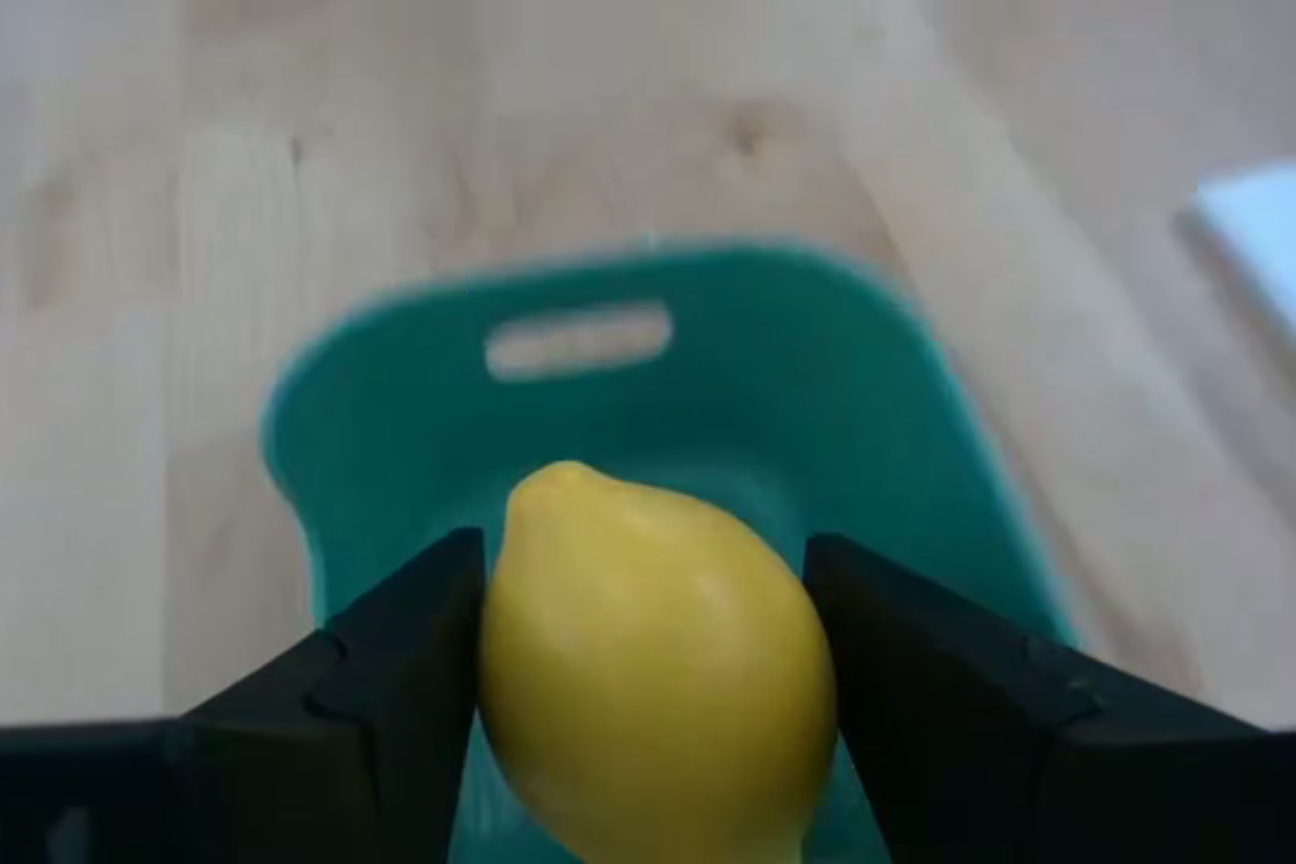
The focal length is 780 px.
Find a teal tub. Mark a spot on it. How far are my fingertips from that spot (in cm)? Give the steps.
Where the fingertips would meet: pixel (661, 576), depth ~ 11.0 cm
Teal tub: pixel (920, 433), depth ~ 12.7 cm
Forward = object depth - fingertip depth = 12.7 - 11.0 = 1.7 cm
Right of the fingertips ~ 4.4 cm
Down from the fingertips ~ -2.0 cm
Straight-line distance = sqrt(forward**2 + right**2 + down**2) = sqrt(1.7**2 + 4.4**2 + (-2.0)**2) = 5.1 cm
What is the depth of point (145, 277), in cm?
20.9
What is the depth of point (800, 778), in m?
0.09
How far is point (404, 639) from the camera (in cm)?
7.3
